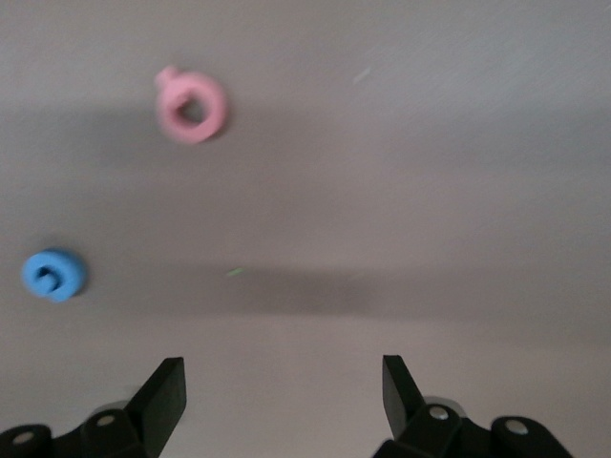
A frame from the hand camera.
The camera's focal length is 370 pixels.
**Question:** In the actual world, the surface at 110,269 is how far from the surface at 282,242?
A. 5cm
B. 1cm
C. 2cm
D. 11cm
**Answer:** D

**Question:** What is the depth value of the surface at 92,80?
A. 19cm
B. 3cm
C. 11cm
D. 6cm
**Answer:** A

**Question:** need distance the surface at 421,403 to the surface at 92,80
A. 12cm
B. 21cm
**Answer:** B

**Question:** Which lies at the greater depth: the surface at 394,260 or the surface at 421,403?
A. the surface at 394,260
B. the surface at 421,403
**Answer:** A

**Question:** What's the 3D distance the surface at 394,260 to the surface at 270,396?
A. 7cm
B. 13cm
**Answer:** B

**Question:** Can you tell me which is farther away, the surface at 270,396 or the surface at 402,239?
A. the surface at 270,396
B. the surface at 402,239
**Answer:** A

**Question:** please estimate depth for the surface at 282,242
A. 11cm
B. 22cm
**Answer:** B

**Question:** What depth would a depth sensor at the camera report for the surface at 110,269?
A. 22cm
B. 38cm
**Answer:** A

